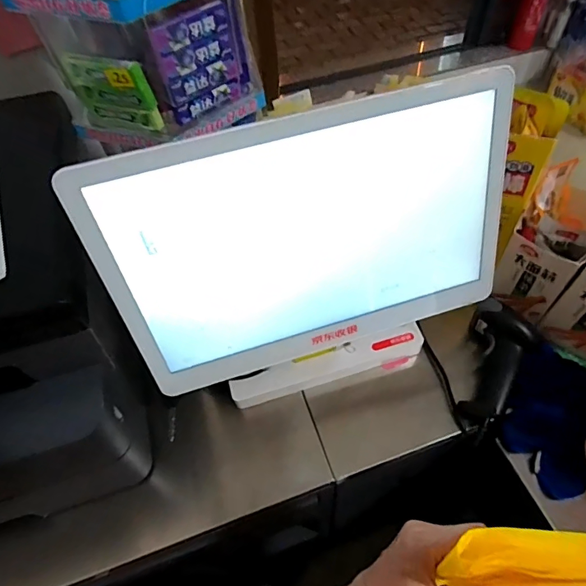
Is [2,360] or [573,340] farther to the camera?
[573,340]

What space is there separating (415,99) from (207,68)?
0.636 ft

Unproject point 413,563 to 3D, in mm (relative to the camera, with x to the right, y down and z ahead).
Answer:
(81, 181, 279)

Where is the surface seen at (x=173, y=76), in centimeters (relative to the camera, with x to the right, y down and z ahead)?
(-10.4, -19.0, 40.1)

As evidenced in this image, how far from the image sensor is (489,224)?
43.2 cm

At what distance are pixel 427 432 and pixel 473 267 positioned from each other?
0.684 feet

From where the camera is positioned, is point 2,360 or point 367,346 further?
point 367,346

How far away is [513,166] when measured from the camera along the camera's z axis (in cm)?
50.5

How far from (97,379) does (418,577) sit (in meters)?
0.30

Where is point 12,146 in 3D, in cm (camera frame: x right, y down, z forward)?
(-28.4, -14.8, 46.8)

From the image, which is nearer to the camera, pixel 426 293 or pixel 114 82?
pixel 114 82

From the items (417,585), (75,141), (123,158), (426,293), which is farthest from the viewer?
(75,141)

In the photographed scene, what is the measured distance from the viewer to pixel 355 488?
2.512 ft

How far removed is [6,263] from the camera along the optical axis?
36.6 centimetres

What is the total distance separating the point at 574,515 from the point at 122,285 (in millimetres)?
693

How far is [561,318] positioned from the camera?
1.745 feet

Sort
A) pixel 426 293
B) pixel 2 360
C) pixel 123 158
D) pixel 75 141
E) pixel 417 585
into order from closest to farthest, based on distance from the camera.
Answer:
1. pixel 417 585
2. pixel 123 158
3. pixel 2 360
4. pixel 426 293
5. pixel 75 141

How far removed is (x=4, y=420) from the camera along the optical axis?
0.38 m

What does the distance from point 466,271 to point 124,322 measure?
34.3cm

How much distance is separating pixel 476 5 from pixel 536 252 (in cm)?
214.3

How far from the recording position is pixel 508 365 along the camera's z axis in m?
0.53

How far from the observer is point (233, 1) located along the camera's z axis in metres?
0.40

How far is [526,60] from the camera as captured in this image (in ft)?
7.20
